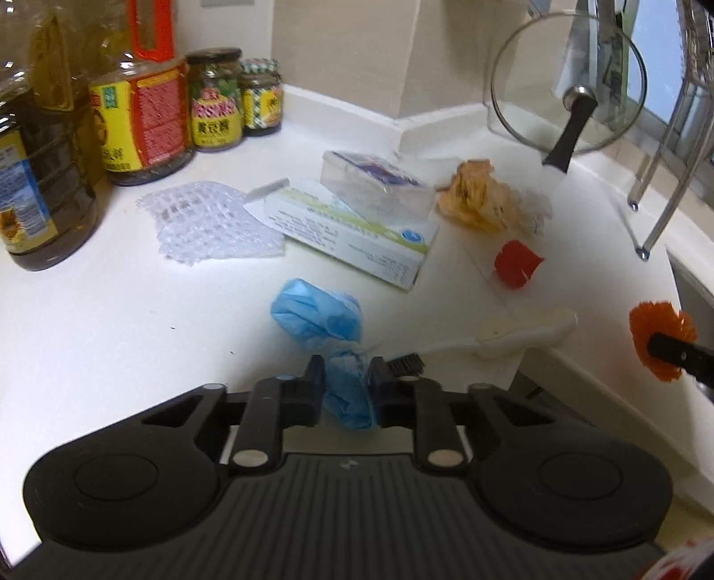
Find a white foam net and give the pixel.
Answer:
(210, 223)

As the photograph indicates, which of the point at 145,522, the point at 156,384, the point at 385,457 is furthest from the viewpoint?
the point at 156,384

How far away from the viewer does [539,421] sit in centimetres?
7.2

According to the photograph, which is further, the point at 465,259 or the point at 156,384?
the point at 465,259

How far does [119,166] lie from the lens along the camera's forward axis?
0.271 metres

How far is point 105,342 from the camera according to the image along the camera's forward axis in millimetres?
175

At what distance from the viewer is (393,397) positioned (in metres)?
0.099

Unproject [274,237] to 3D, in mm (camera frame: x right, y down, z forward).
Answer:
(-56, -34, 245)

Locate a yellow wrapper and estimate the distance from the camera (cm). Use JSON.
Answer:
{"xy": [473, 201], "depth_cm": 29.0}

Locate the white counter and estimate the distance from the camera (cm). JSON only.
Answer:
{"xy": [112, 335], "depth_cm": 17.9}

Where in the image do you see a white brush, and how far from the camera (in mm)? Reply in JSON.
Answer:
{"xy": [513, 335], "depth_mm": 207}

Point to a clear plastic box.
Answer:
[375,185]

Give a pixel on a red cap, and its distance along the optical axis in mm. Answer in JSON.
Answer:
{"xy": [516, 263], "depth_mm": 248}

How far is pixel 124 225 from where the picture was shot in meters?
0.253

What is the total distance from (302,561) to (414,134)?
15.48 inches

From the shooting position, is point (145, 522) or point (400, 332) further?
point (400, 332)

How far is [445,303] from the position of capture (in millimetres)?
237

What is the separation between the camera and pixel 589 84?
0.477 meters

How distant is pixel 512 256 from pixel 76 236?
37.5 cm

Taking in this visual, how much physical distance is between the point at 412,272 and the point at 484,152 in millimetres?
375

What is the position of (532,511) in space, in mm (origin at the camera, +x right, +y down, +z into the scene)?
(31, 39, 40)

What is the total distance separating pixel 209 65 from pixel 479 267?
346mm

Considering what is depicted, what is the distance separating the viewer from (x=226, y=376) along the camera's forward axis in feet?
0.579
